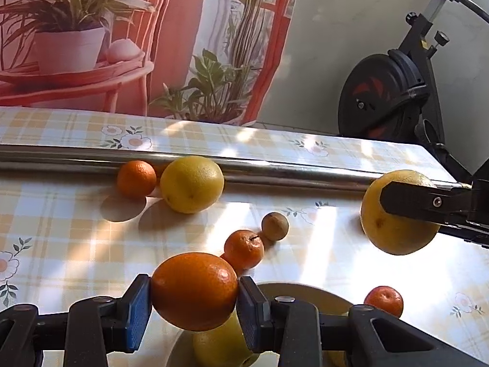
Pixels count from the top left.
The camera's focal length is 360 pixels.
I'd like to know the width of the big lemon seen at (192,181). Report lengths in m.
0.058

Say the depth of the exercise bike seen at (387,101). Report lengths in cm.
116.1

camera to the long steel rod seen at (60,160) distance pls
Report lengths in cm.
34.7

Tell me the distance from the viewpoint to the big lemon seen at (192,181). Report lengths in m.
0.324

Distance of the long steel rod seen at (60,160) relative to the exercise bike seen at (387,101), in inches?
48.1

